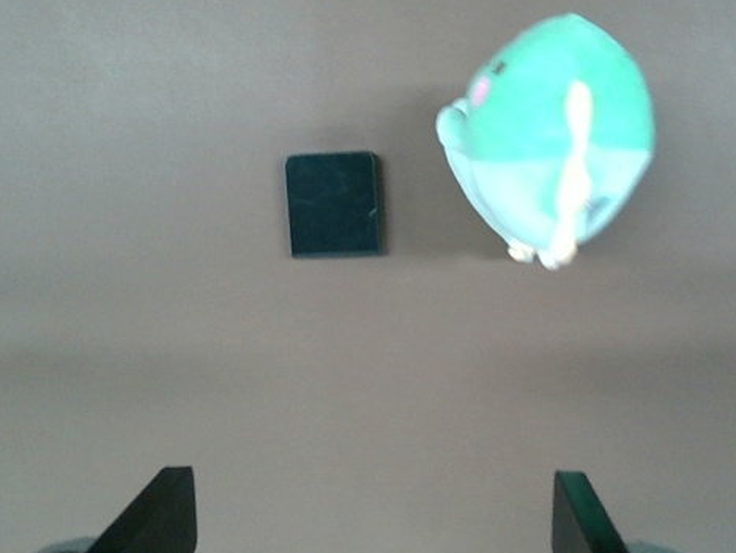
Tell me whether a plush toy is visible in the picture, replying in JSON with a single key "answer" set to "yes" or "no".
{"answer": "yes"}
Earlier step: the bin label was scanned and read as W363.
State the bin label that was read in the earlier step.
The bin label was read as W363.
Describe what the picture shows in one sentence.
A dark, nearly square object and a green and pale blue plush toy sit on a plain greyish-brown surface, with two dark gripper fingers at the bottom edge.
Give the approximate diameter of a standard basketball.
About 24 centimetres
What distance is the point seen at x=333, y=202 from the camera at, in inches? Just the number.
19.1
